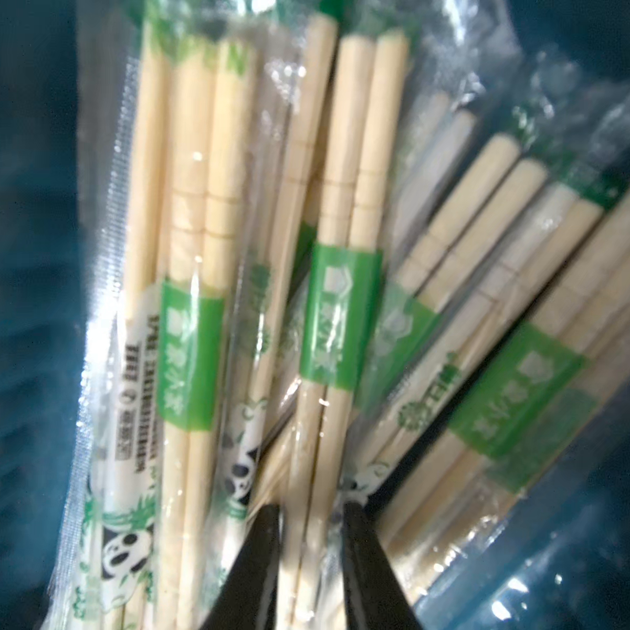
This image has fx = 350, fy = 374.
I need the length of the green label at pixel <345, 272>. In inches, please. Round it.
close to 1 in
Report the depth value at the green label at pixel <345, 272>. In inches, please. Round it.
About 3 in from the camera.
